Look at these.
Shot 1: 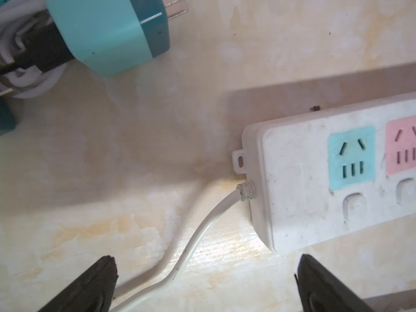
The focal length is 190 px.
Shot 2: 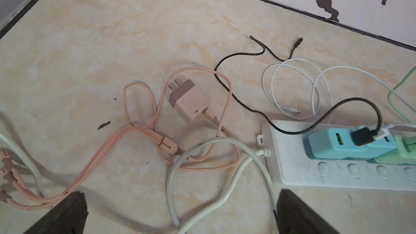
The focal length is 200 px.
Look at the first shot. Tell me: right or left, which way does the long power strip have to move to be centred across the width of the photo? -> Left.
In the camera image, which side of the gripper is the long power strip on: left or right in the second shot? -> Right.
